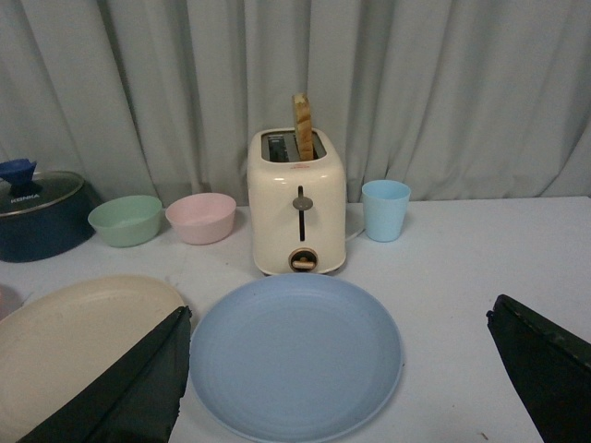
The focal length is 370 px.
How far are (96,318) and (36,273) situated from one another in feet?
0.592

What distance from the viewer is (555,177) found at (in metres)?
0.705

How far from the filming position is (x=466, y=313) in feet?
1.524

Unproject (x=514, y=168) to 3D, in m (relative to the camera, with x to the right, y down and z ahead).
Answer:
(0.411, -0.108, 0.685)

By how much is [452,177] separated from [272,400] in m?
0.538

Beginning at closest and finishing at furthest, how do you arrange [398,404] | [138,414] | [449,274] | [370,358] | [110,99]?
[138,414] → [398,404] → [370,358] → [449,274] → [110,99]

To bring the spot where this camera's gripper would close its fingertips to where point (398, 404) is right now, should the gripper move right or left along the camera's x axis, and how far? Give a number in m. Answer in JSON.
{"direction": "right", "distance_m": 0.092}

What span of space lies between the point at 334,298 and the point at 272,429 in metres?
0.182

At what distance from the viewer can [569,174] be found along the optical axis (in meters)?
0.700

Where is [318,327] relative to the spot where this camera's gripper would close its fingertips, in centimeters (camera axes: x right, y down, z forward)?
(1.9, 9.9, 34.1)

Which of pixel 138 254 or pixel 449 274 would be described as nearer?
pixel 449 274

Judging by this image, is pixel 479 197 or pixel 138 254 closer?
pixel 138 254

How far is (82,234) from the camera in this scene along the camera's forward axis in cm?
62.6

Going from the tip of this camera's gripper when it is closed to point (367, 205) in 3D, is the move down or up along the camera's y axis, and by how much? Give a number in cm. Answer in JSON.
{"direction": "up", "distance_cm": 5.6}

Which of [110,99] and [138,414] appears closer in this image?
[138,414]

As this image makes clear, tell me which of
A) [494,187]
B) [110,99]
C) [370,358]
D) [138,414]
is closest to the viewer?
[138,414]

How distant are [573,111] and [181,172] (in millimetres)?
696

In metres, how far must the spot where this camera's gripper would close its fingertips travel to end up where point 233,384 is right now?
0.316

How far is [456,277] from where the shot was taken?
20.78 inches

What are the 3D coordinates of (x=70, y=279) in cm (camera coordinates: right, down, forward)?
(-33.6, 7.9, 54.5)

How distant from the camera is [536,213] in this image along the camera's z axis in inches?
26.84

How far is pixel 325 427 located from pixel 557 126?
0.640m

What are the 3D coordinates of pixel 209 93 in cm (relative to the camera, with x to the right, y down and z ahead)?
(-13.7, -21.0, 58.0)

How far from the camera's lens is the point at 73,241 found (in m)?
0.612

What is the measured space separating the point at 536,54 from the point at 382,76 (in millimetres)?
239

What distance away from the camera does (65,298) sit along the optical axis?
1.579 feet

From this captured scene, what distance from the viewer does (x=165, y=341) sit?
0.086 m
